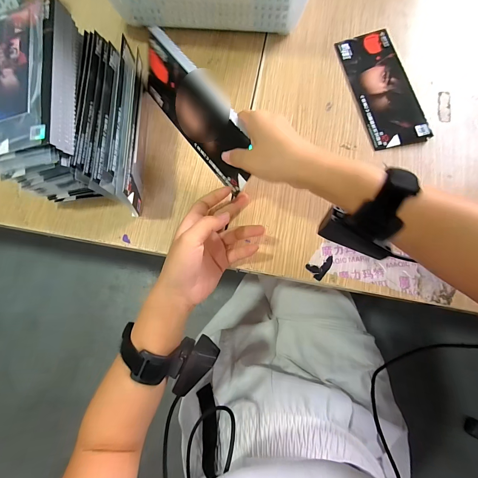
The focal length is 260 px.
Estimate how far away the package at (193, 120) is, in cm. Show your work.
Endpoints: (148, 54), (250, 176)
Physical size ≈ 18.4 cm
Size in pixels = sqrt((250 - 148)^2 + (176 - 54)^2) = 159 px
Depth = focal length * physical size / size in pixels = 260 * 18.4 / 159 = 30.1 cm
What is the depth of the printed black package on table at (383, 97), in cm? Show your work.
Endpoints: (362, 35), (405, 146)
Physical size ≈ 17.0 cm
Size in pixels = sqrt((405 - 362)^2 + (146 - 35)^2) = 119 px
Depth = focal length * physical size / size in pixels = 260 * 17.0 / 119 = 37.1 cm
